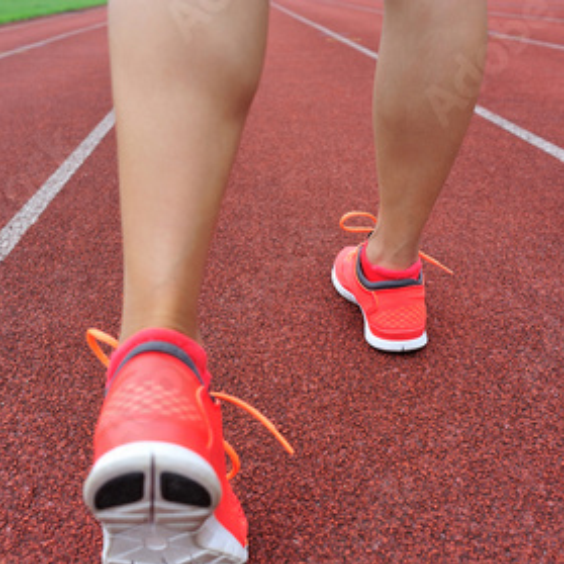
I'm trying to tell which is farther from the camera, the second running shoe located at (383, 296) or the black shoe trim located at (160, 350). -> My answer is the second running shoe.
I'm trying to tell which is farther from the camera, the running shoe located at (164, 461) or the point at (379, 512). -> My answer is the point at (379, 512).
I'm trying to tell which is farther from the camera, the point at (354, 385) or the point at (189, 116). -> My answer is the point at (354, 385).
I'm trying to tell which is farther from the camera, the shoe sole located at (158, 512) or the point at (35, 538). -> My answer is the point at (35, 538).
What's the straight distance from the running shoe located at (164, 461) over to the second running shoe located at (383, 296)? In millimeters, please. -> Looks like 362 mm.
